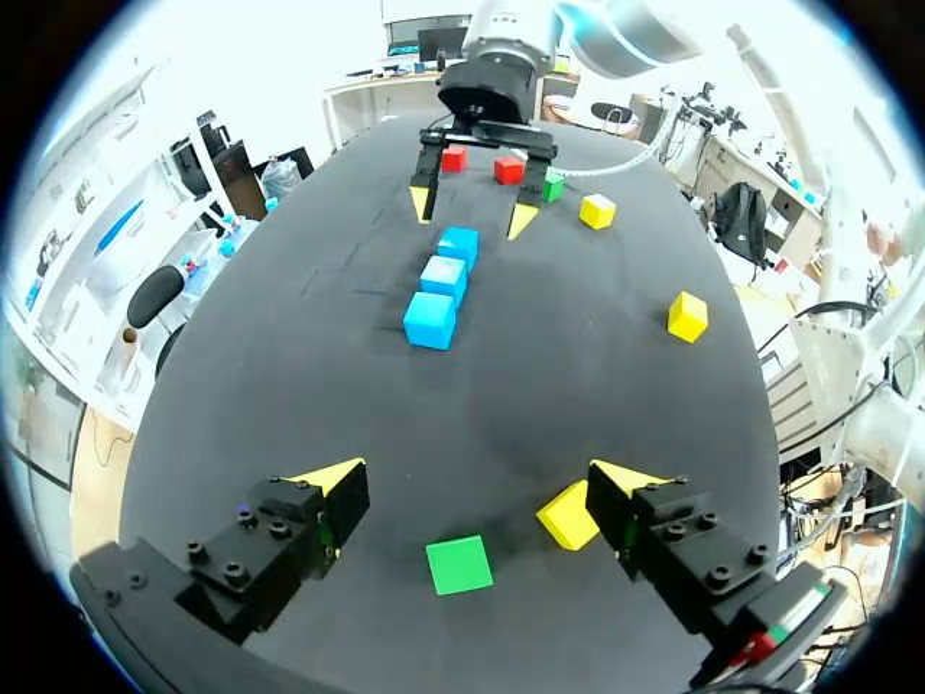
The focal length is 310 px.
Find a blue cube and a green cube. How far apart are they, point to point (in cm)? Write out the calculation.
Blue cube: pixel (428, 317), depth ≈ 21.4 cm
Green cube: pixel (457, 563), depth ≈ 13.2 cm
Offset across the image ≈ 13.8 cm
Depth offset = 21.4 - 13.2 = 8.2 cm
Straight-line distance = √(offset across the image² + depth offset²) = √(13.8² + 8.2²) = 16.1 cm
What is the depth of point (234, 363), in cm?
22.5
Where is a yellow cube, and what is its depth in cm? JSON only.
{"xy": [688, 321], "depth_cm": 22.3}
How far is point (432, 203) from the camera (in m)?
0.28
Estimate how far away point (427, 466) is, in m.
0.19
